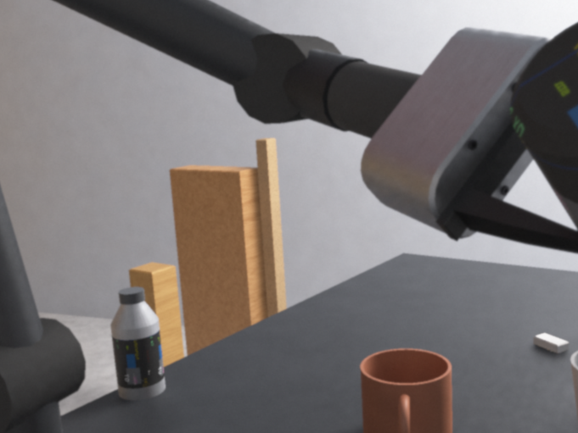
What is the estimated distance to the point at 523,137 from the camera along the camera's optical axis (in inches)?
9.46

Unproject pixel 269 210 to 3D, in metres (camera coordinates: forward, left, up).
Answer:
(2.399, 0.067, 0.020)

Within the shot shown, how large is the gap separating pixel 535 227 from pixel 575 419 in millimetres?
525

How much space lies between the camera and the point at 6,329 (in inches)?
17.45

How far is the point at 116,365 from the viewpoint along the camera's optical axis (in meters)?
0.844

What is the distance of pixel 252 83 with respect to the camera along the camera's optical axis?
46.0cm

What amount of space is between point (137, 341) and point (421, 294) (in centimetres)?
53.1

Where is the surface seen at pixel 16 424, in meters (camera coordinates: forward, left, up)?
(0.441, 0.170, -0.130)

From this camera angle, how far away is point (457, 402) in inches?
30.67

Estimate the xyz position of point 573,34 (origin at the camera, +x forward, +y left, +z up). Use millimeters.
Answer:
(246, -101, 65)

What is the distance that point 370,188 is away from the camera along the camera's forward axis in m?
0.356

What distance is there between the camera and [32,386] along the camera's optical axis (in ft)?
1.444

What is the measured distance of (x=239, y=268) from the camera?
2.434 meters

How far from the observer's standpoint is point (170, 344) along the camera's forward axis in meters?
1.969
